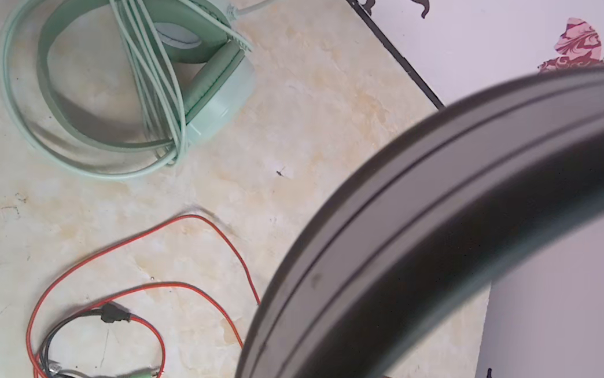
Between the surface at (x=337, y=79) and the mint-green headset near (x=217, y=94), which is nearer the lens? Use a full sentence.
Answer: Looking at the mint-green headset near (x=217, y=94) and the surface at (x=337, y=79), the camera sits closer to the mint-green headset near (x=217, y=94).
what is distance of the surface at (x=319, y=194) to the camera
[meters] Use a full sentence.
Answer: The z-distance from the camera to the surface at (x=319, y=194) is 0.554 meters.
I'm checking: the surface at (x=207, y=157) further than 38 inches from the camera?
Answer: no
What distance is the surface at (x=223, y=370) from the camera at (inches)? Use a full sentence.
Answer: The surface at (x=223, y=370) sits 16.8 inches from the camera.
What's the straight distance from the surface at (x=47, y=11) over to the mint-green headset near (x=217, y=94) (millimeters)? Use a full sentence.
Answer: The straight-line distance between the surface at (x=47, y=11) and the mint-green headset near (x=217, y=94) is 179 millimeters.
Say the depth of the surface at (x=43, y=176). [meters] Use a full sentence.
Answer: In this image, the depth of the surface at (x=43, y=176) is roughly 0.321 meters.
